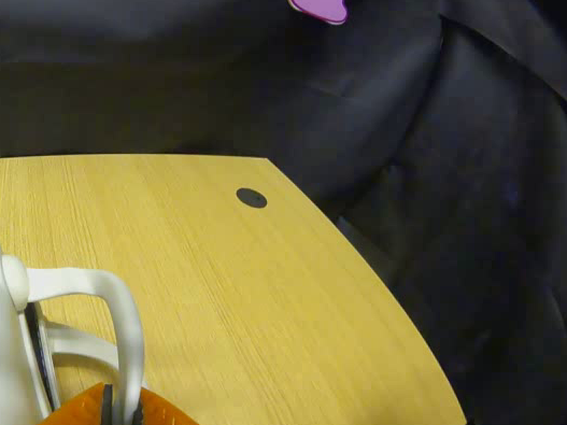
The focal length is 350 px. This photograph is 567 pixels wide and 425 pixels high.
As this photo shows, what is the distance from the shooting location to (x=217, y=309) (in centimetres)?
35.6

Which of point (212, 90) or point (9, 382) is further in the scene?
point (212, 90)

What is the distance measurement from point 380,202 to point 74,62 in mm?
825

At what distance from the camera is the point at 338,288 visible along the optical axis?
486 mm

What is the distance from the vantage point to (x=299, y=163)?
0.730m

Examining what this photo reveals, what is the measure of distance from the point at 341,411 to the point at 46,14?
0.620 metres

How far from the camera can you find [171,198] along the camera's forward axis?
0.471 meters

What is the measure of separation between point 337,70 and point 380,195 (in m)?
0.440

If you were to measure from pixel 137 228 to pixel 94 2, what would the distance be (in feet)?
1.114

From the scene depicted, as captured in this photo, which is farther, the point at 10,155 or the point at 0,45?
the point at 10,155

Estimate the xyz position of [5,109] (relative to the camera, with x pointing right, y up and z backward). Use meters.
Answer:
(-0.328, 0.167, -0.309)

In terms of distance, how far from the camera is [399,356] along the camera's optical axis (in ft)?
1.453

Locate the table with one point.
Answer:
[259,308]

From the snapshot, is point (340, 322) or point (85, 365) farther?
point (340, 322)

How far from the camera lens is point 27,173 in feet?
1.229

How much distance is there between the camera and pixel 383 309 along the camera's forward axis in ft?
1.647

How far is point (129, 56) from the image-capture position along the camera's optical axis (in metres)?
0.379

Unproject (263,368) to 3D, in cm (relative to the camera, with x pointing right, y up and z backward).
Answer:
(-0.8, -17.8, -32.1)
